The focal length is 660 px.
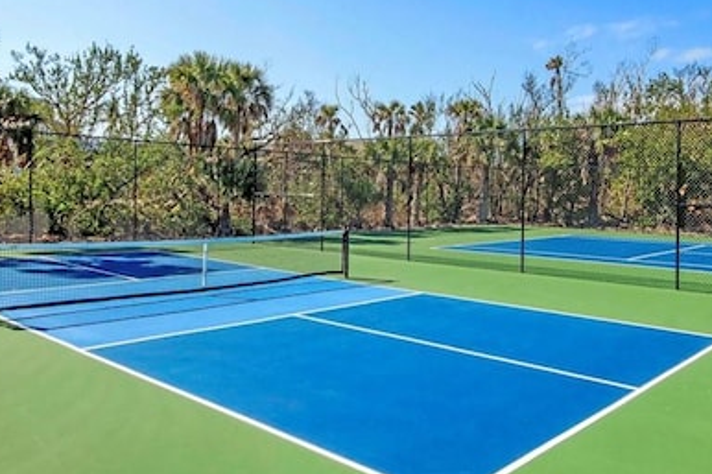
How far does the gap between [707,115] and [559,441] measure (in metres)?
24.6

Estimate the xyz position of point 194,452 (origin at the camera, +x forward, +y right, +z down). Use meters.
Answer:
(4.14, -1.00, 1.32)

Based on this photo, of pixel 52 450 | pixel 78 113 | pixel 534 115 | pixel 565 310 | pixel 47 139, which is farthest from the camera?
pixel 534 115

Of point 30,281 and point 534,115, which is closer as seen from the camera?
point 30,281

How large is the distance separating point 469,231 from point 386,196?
3.51m

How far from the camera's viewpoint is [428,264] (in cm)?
1433

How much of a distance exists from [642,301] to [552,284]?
1759mm

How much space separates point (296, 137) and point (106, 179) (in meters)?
11.7

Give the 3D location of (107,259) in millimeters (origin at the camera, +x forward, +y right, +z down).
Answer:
(14109, -5358, 462)

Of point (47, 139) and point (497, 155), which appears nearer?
point (47, 139)

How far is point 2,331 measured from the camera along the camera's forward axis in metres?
7.11

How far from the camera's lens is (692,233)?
2429 centimetres

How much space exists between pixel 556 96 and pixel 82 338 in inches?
1181

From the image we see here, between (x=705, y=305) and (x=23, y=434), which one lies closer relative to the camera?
(x=23, y=434)

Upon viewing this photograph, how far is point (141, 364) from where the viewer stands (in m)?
6.02

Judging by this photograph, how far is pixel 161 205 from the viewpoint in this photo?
1916 cm

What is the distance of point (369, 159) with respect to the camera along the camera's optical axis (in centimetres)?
2481

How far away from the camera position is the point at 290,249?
661 inches

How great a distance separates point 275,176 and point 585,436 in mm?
19289

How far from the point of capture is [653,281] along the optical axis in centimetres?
1251

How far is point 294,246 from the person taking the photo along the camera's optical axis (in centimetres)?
1786

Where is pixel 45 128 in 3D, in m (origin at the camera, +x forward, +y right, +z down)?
(21.58, -10.44, -3.66)

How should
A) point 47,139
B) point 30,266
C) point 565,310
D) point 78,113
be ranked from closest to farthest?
point 565,310 → point 30,266 → point 47,139 → point 78,113
